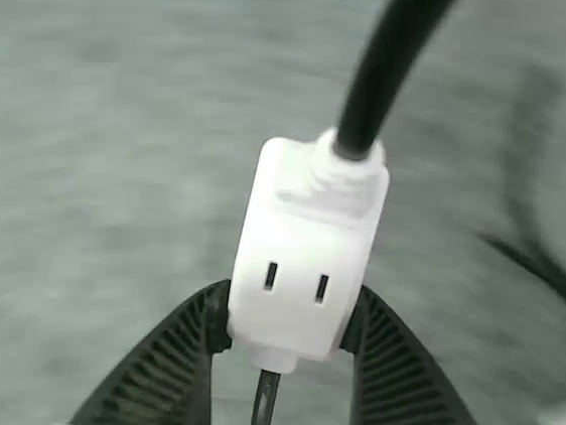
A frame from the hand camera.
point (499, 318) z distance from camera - 8 inches
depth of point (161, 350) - 4 inches
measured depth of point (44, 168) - 8 inches
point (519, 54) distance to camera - 8 inches
